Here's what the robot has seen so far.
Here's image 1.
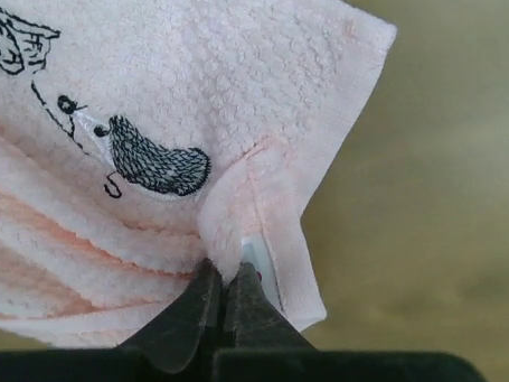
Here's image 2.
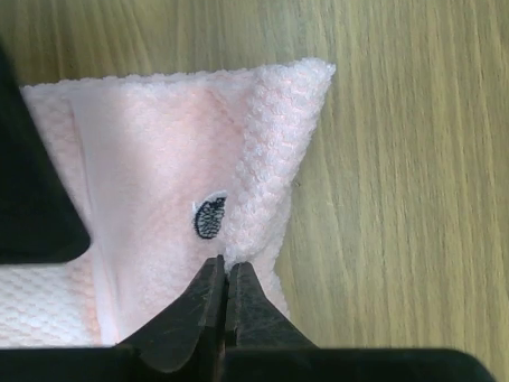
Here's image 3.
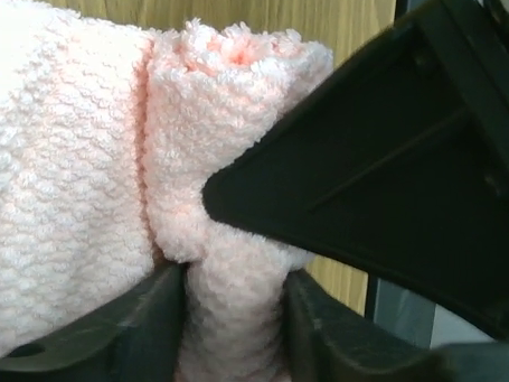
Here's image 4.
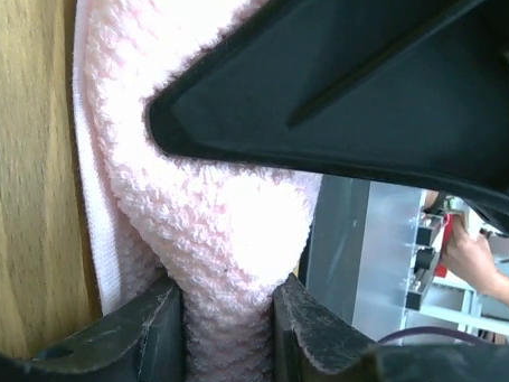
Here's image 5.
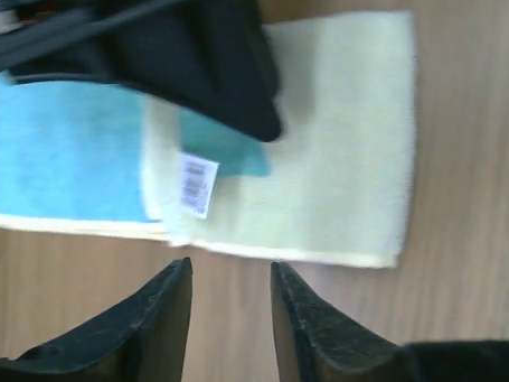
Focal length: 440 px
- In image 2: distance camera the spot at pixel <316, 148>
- 0.203 m.
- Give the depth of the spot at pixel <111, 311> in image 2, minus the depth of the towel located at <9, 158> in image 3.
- 0.091 m.
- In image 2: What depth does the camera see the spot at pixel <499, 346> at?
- 0.227 m.
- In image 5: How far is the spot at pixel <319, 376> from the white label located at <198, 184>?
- 0.217 m.
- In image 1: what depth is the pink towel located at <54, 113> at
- 0.130 m.
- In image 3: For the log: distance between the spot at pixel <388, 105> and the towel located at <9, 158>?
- 0.088 m.
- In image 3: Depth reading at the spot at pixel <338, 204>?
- 0.109 m.
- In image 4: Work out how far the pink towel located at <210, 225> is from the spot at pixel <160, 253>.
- 0.017 m.
